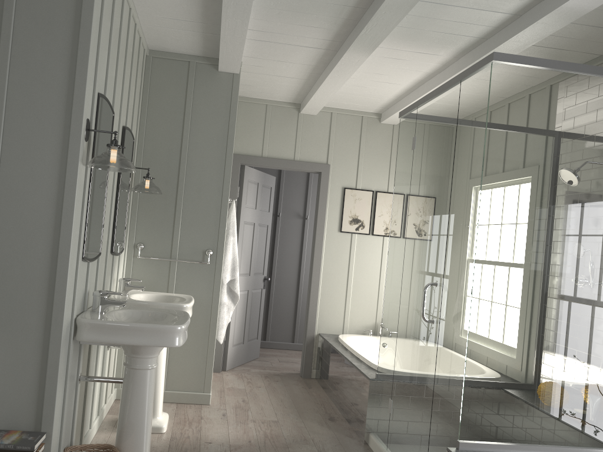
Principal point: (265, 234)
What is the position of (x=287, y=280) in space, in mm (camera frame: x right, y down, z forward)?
(287, 589, 6620)

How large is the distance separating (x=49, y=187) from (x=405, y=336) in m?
2.21

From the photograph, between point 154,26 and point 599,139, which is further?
point 154,26

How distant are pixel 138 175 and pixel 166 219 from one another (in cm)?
41

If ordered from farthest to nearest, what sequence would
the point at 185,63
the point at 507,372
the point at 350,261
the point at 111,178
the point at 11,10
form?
the point at 350,261 → the point at 185,63 → the point at 111,178 → the point at 507,372 → the point at 11,10

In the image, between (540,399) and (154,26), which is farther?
(154,26)

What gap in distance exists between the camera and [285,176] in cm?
662

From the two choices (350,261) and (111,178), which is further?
(350,261)

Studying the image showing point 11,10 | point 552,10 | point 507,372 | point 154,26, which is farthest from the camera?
point 154,26

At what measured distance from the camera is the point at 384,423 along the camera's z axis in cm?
344

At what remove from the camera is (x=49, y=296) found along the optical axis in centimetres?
236

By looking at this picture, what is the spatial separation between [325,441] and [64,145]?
2615 mm

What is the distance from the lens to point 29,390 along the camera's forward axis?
2.35 m

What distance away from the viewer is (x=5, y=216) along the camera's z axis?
2.34 metres

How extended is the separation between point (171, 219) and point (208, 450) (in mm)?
1762

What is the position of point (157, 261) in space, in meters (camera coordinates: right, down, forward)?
(-0.86, 0.22, 4.15)

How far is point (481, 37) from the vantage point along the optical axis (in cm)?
334

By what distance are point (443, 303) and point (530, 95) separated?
1.12m

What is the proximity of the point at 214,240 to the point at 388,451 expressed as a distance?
2.00 meters

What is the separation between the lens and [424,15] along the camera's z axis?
3.09 metres

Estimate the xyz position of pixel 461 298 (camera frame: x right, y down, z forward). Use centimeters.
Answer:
(97, 32, 257)

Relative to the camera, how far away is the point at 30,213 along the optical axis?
92.6 inches

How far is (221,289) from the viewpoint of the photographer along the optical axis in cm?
434
